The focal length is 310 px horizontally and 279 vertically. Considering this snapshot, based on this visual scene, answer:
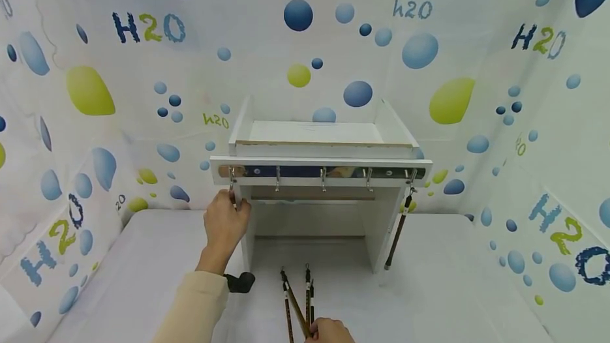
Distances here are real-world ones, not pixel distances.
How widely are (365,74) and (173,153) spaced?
50.4 cm

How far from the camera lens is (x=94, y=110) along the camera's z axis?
0.73 metres

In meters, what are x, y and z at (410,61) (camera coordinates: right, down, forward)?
(0.229, -0.265, 0.679)

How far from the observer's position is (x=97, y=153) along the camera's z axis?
75.7cm

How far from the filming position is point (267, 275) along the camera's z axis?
0.73 metres

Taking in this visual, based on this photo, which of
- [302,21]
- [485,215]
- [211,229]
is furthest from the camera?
[485,215]

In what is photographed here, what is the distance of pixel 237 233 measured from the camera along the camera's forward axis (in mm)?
519

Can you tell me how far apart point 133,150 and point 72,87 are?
203mm

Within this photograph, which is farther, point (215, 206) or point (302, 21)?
point (302, 21)

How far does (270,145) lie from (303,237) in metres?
0.40

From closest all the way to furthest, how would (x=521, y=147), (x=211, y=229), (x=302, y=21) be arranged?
(x=211, y=229)
(x=302, y=21)
(x=521, y=147)

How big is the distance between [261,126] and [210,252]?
359 millimetres

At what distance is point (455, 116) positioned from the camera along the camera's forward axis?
787 millimetres

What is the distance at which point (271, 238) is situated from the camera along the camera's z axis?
2.732 ft

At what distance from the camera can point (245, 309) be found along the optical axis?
2.172 ft

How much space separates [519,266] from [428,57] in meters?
0.58

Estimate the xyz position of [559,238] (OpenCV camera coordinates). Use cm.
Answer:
(50.7, 14.7, 61.4)

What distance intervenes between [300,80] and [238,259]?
485 millimetres

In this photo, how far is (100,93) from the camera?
0.70 m

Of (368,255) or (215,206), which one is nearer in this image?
(215,206)

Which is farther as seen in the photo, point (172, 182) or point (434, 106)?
point (172, 182)

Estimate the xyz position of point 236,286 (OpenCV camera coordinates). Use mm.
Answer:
(-110, 207, 504)

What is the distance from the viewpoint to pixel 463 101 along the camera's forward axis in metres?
0.76
